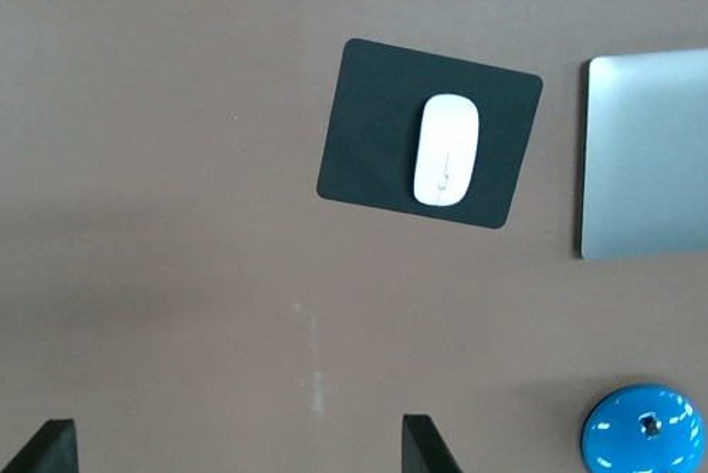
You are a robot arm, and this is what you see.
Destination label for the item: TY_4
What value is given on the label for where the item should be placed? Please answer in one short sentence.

The destination label is TY_4.

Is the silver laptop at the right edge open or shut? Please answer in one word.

Shut

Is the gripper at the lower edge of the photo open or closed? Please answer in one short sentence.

The gripper is open.

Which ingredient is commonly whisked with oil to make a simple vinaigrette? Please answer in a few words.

Vinegar, typically wine vinegar

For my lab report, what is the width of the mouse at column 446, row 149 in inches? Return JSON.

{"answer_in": 2.4}

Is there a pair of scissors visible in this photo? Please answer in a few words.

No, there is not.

